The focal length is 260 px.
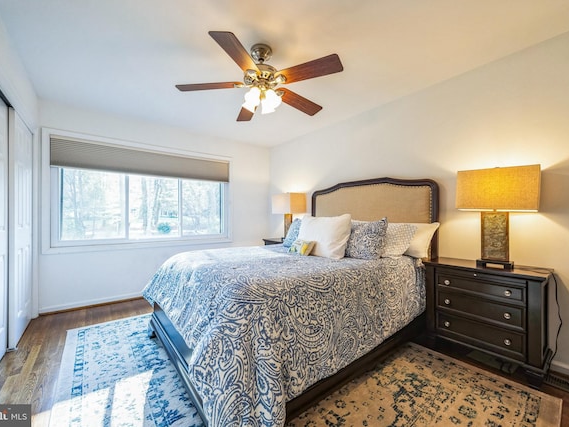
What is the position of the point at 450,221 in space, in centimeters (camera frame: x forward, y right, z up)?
(256, 164, -8)

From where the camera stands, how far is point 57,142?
3057 mm

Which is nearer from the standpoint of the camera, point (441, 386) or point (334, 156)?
point (441, 386)

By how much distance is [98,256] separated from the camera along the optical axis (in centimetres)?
333

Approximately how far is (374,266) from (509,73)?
1.99m

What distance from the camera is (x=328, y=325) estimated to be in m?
1.58

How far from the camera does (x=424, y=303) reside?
92.4 inches

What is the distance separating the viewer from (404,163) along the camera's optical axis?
2.92 meters

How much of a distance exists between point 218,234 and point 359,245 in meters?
2.74

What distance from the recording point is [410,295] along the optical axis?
223 centimetres

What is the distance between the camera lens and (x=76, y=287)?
10.4 feet

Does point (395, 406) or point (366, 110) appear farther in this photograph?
point (366, 110)

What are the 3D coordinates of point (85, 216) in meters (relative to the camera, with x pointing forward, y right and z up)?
(3.31, -2.57, -0.04)

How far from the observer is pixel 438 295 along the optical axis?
7.37 feet

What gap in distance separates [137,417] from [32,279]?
244 centimetres

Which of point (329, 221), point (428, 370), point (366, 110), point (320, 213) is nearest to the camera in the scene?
point (428, 370)

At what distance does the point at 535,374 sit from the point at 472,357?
1.44ft

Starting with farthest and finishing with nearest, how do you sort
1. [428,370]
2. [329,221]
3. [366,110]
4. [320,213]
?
1. [320,213]
2. [366,110]
3. [329,221]
4. [428,370]

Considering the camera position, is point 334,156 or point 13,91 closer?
point 13,91

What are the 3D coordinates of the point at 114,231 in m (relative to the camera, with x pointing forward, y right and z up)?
(3.51, -2.33, -0.25)

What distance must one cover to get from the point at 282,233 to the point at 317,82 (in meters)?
2.75

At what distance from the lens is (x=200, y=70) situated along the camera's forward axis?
233cm

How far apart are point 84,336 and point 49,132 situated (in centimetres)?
235
